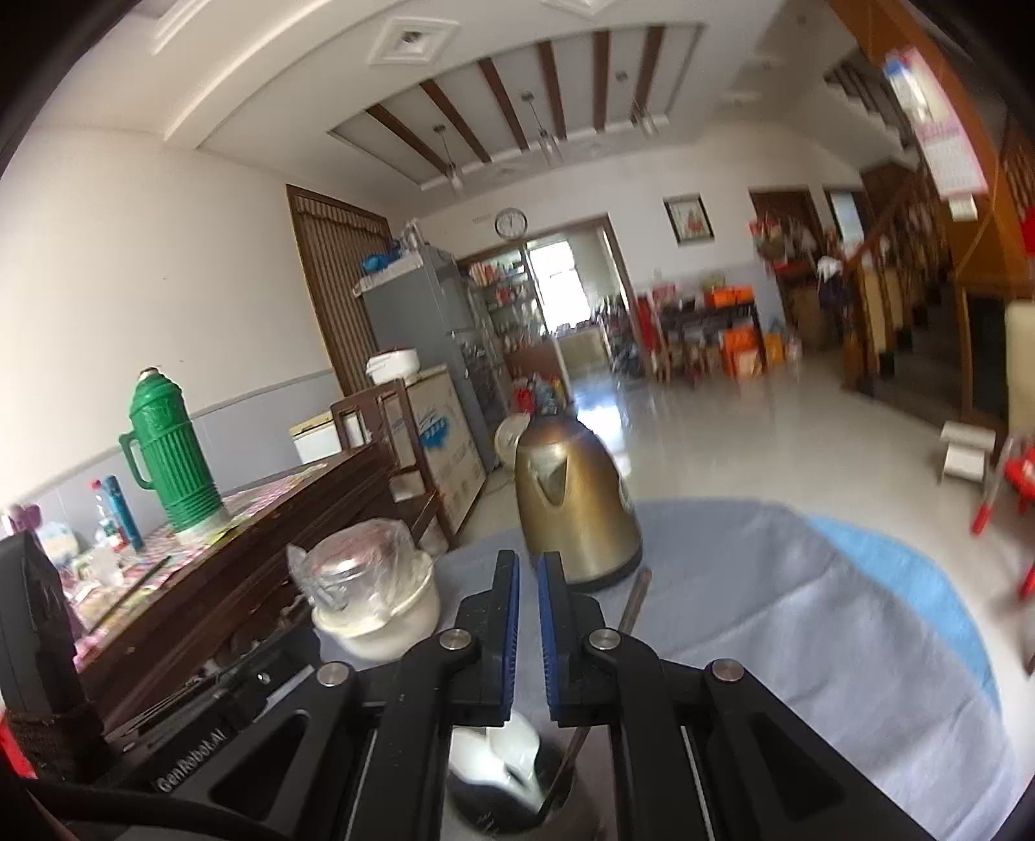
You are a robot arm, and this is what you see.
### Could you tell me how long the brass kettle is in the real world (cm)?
22.3

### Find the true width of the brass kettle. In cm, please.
13.6

